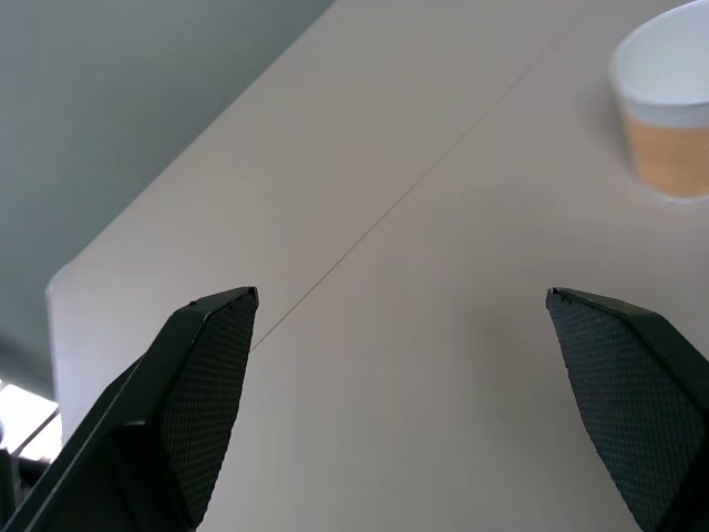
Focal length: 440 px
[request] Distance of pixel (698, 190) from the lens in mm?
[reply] 232 mm
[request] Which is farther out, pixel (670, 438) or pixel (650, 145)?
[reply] pixel (650, 145)
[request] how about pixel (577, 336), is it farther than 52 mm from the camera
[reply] yes
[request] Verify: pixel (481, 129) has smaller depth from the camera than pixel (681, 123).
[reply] no
